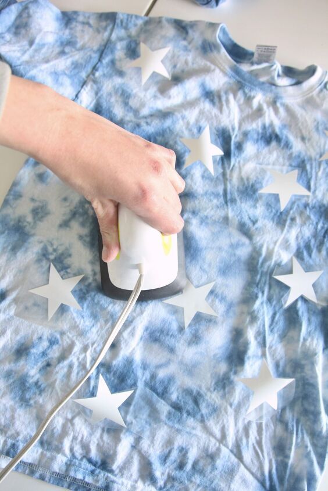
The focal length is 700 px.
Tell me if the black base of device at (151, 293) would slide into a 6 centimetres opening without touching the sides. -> no
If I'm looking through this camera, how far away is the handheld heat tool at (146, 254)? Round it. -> 81 centimetres
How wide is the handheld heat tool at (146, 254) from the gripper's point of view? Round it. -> 11 centimetres
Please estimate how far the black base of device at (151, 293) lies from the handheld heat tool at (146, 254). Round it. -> 9 centimetres
